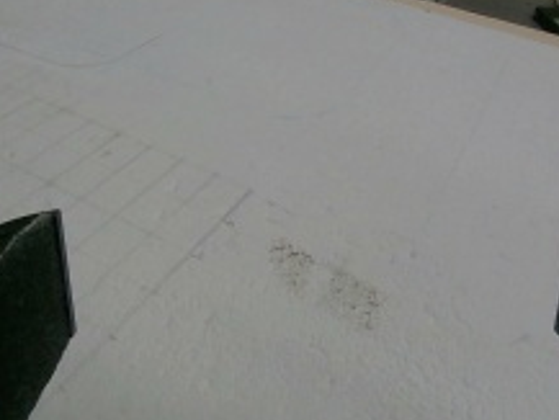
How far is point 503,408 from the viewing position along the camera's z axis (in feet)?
0.609

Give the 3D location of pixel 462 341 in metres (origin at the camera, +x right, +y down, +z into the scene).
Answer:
(0.066, 0.047, 0.205)

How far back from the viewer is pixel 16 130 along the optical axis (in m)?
0.276

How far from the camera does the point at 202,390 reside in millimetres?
180

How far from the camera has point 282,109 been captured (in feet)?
1.018

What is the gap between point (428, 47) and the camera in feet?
1.262

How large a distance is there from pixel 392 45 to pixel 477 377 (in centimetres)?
25.3

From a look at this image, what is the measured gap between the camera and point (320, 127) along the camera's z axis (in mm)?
300

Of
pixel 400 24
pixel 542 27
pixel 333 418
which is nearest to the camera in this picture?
pixel 333 418

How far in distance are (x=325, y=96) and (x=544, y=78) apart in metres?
0.148

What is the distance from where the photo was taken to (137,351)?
0.188 meters

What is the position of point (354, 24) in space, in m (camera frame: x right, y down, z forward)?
(0.053, -0.133, 0.404)

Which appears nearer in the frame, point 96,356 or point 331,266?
point 96,356

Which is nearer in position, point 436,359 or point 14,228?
point 14,228

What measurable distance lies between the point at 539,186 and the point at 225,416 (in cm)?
19.3

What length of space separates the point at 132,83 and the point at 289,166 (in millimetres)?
112

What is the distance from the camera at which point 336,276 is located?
22.2cm

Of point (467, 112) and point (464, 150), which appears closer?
point (464, 150)

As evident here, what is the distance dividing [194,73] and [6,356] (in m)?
0.280

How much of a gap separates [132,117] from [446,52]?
0.216 m

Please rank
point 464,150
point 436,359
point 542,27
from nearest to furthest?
point 436,359, point 464,150, point 542,27

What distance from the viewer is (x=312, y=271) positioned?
223 millimetres

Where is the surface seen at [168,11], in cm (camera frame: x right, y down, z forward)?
(-7.9, -14.1, 39.5)
